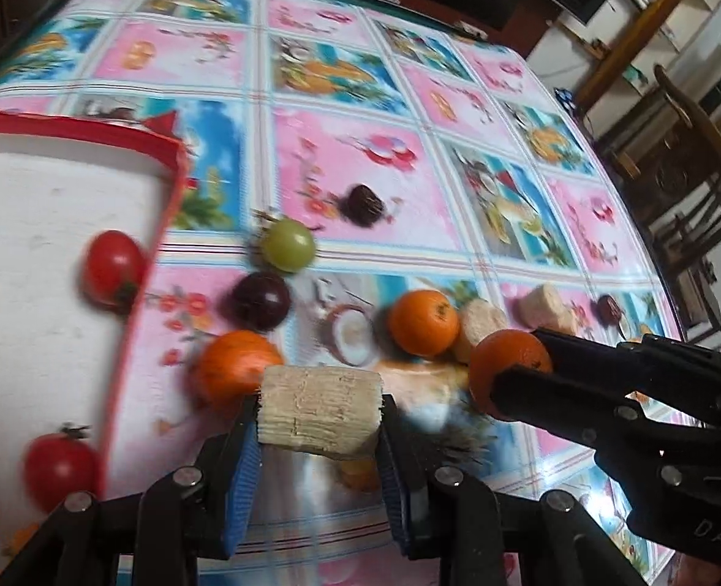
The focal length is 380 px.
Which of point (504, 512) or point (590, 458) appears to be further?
point (590, 458)

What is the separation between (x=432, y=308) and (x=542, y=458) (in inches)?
4.98

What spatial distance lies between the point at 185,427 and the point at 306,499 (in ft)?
0.198

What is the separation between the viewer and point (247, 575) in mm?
117

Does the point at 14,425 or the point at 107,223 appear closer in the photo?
the point at 14,425

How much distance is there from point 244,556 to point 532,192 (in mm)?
373

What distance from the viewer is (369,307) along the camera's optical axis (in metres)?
0.201

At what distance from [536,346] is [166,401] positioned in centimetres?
15.5

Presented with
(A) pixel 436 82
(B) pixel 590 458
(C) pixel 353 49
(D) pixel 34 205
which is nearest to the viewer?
(D) pixel 34 205

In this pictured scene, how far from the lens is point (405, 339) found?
182 millimetres

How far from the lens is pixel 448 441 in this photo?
18.2 centimetres

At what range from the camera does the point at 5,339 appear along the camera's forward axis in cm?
11.0

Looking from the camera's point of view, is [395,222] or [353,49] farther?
[353,49]

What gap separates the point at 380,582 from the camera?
0.135 m

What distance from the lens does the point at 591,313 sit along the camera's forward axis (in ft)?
0.960

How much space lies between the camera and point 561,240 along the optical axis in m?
0.322

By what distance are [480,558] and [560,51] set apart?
237.7 cm

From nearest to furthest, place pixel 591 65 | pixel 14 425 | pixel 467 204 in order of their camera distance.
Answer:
pixel 14 425, pixel 467 204, pixel 591 65

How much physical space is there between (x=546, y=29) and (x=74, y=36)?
2116mm

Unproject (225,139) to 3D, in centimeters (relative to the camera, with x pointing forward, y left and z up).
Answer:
(21.9, 8.5, 10.0)

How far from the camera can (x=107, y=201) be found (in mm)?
164

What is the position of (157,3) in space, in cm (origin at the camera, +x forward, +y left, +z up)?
(27.7, 20.9, 32.3)

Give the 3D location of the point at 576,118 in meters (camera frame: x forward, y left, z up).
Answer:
(1.792, -1.299, 1.024)
